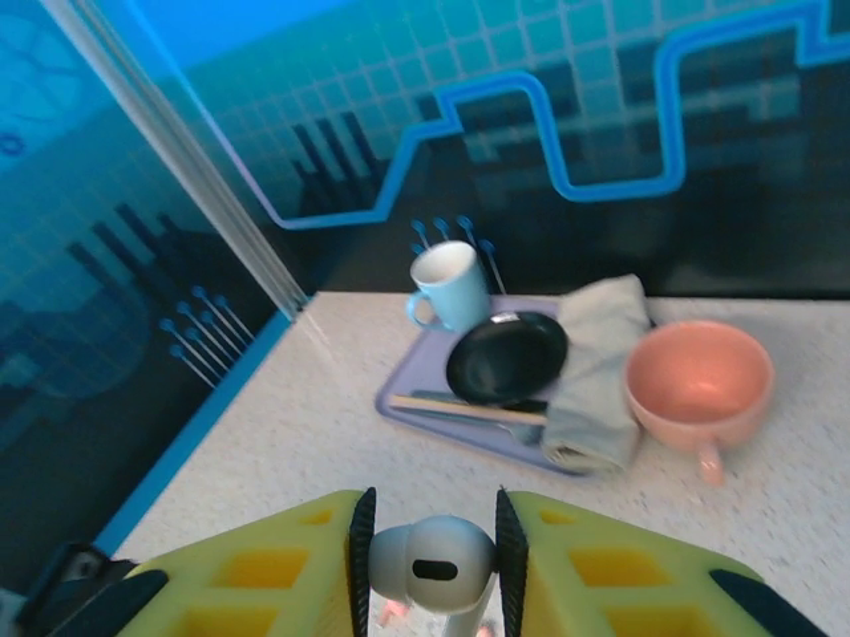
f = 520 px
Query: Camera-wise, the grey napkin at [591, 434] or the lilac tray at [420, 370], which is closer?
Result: Looks like the grey napkin.
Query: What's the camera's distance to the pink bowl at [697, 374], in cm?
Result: 50.0 centimetres.
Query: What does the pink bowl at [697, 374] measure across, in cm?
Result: Just about 11.8 centimetres.
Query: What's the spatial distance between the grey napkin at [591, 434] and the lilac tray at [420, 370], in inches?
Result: Somewhere around 10.7 inches.
